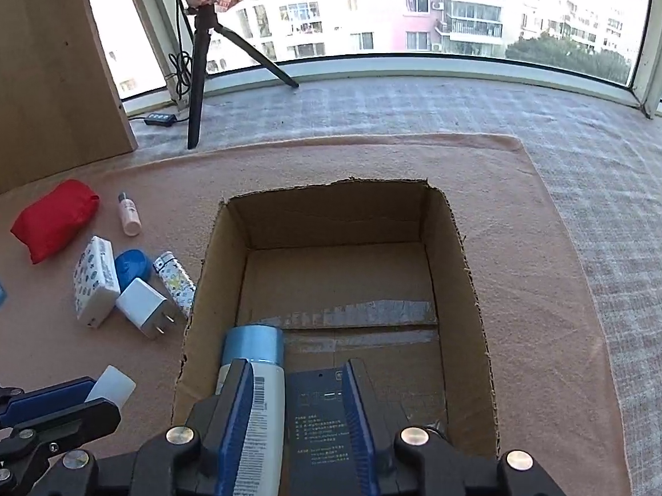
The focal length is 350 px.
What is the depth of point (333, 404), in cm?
22.2
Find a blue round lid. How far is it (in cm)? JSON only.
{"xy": [244, 342], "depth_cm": 23.2}
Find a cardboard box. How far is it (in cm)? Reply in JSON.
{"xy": [356, 267], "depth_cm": 27.9}
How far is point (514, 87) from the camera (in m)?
0.43
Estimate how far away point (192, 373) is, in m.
0.20
